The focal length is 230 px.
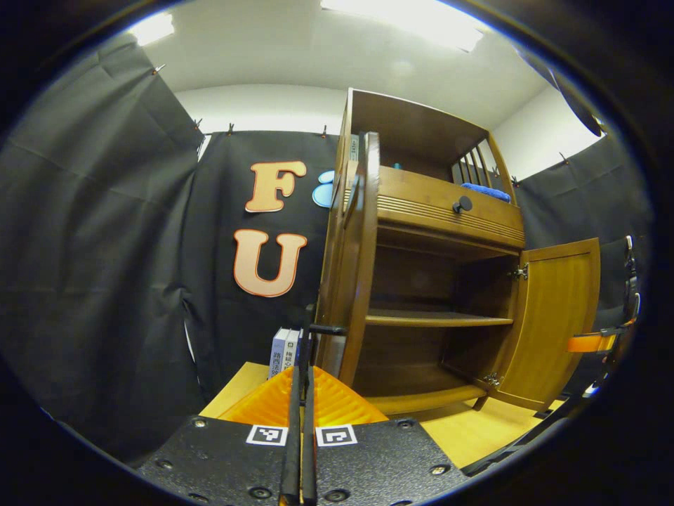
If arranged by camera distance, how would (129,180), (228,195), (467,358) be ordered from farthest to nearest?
(228,195), (467,358), (129,180)

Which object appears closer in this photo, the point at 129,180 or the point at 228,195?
the point at 129,180

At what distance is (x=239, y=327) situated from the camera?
0.877 meters

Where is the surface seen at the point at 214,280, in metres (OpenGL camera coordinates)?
(-0.518, -0.131, -0.847)

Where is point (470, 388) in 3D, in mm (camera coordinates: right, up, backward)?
(445, -478, -495)

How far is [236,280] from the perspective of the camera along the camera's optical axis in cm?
87.1

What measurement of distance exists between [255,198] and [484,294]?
0.961 m

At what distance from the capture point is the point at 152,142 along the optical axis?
490mm

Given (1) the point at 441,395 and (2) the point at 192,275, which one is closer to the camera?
(1) the point at 441,395

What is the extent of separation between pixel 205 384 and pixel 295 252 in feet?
2.814

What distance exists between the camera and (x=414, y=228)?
429 mm

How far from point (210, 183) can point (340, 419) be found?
1.046m

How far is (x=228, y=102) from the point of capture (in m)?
1.147

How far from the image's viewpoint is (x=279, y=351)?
1.737 feet

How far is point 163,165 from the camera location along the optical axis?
0.600 metres

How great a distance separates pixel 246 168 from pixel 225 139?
25.5 cm

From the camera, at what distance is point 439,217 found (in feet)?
1.409

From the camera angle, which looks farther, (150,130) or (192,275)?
(192,275)

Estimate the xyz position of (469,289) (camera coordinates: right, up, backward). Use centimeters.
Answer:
(47.5, -14.0, -69.2)

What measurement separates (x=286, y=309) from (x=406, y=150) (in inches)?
35.94

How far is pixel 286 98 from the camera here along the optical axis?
3.987 feet

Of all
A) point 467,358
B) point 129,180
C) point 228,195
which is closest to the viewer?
point 129,180

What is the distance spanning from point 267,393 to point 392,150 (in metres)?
0.964
